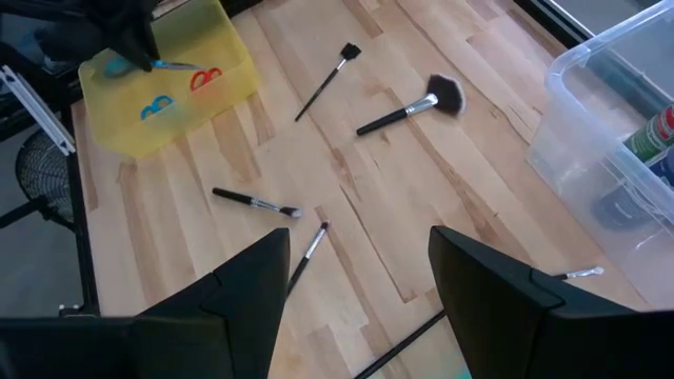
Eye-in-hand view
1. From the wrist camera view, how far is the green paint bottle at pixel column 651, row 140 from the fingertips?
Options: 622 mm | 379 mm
379 mm
